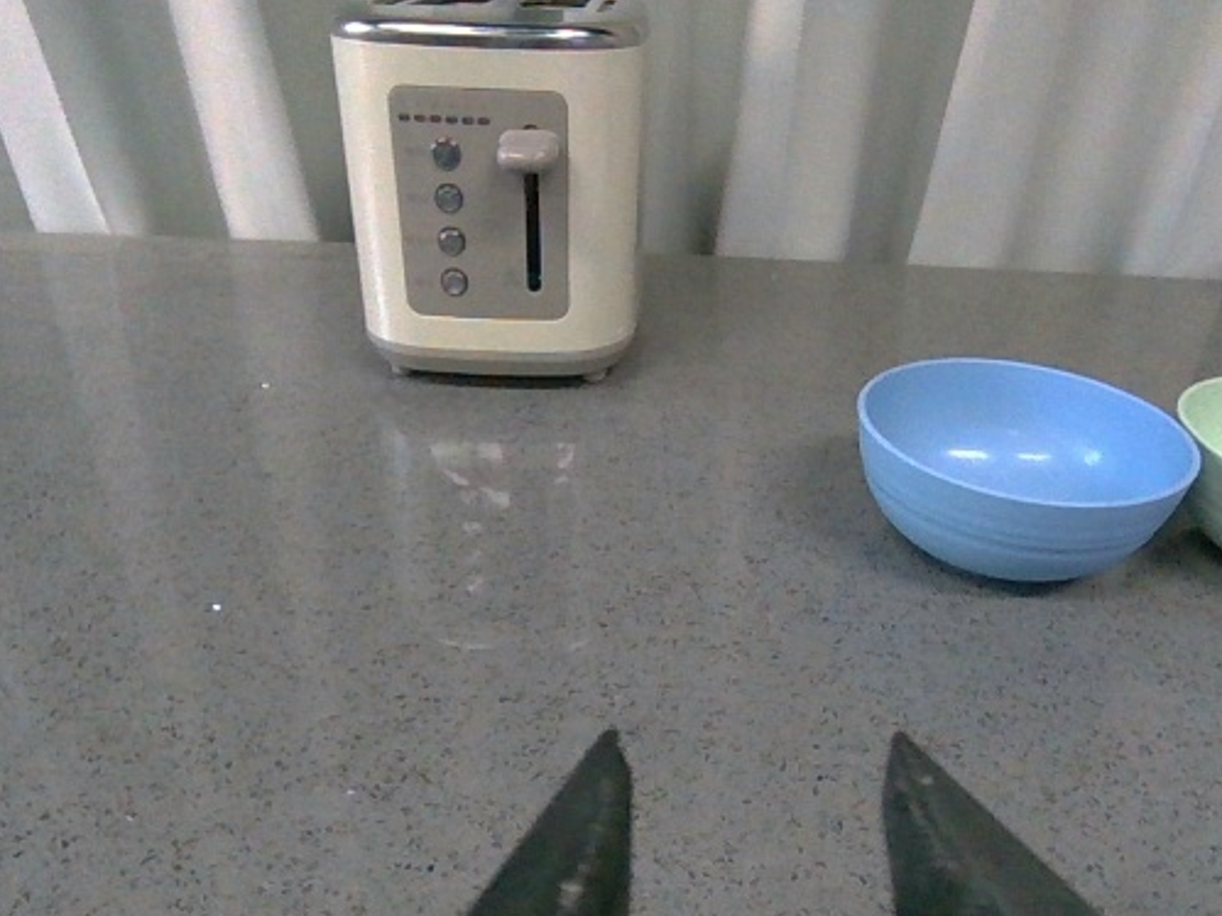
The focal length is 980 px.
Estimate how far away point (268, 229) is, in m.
0.767
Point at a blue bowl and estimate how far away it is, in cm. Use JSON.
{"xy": [1027, 466], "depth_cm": 44.8}
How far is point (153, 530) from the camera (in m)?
0.408
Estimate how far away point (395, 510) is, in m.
0.429
